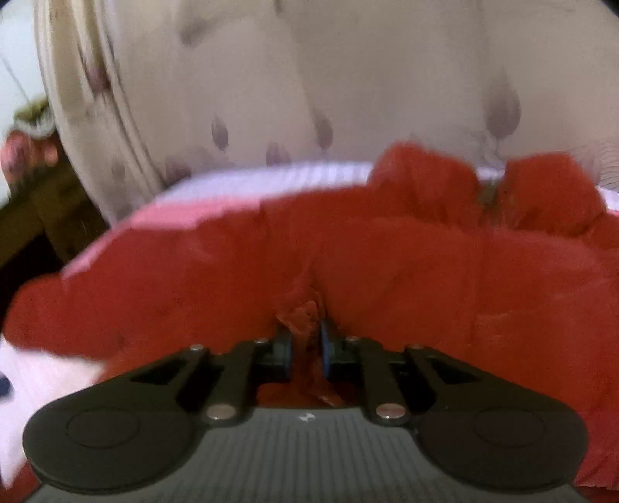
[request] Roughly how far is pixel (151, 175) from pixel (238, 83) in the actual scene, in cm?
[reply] 34 cm
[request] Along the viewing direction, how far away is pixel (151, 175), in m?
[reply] 0.60 m
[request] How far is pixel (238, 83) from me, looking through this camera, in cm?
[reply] 40 cm
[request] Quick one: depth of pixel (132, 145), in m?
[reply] 0.55 m
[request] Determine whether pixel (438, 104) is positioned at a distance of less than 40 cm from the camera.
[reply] yes
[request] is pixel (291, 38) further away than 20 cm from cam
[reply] yes
